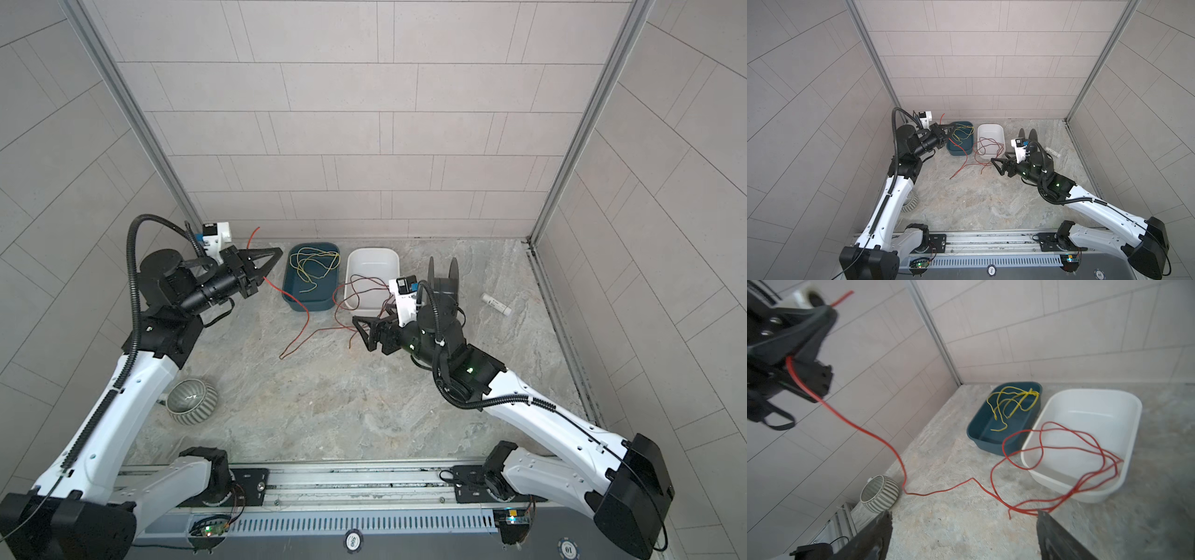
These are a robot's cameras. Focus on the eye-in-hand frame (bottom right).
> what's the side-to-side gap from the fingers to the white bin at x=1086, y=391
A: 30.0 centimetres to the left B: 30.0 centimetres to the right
B
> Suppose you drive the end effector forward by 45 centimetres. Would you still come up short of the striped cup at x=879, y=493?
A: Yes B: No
B
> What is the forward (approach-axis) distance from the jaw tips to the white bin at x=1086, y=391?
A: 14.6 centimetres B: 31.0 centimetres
B
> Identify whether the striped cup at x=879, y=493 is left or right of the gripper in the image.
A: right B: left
B
